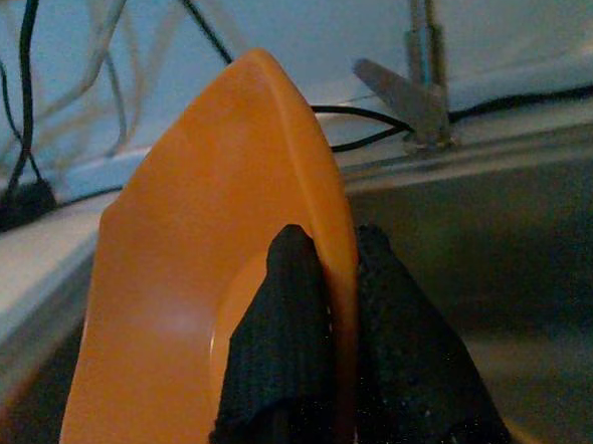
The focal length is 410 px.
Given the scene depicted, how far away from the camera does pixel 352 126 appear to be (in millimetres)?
358

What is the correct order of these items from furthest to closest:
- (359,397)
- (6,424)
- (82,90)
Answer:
1. (82,90)
2. (6,424)
3. (359,397)

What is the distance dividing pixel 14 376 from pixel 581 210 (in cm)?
36.5

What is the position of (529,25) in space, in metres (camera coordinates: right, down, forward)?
(0.187, -0.158, 0.320)

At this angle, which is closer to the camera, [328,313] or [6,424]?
[328,313]

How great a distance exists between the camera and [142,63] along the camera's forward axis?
0.368 metres

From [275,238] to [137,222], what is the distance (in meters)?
0.164

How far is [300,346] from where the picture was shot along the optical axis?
60 mm

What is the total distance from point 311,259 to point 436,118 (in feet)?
0.796

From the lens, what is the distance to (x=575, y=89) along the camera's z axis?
1.071ft

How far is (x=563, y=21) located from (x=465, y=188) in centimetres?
16.3

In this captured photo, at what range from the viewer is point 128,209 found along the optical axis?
23.0 cm

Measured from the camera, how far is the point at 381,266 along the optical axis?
0.072m

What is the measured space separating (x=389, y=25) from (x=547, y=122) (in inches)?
5.76

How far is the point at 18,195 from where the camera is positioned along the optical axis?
412 mm

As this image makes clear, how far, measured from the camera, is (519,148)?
289mm

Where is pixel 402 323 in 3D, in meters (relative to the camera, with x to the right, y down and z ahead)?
(0.017, 0.016, 0.063)

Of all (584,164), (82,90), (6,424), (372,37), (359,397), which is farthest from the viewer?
(82,90)

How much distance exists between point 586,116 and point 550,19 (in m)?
0.084

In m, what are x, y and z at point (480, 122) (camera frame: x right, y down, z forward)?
(0.155, -0.084, 0.335)

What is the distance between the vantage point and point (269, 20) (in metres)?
0.335

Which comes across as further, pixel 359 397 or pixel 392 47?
pixel 392 47

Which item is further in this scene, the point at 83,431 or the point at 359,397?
the point at 83,431
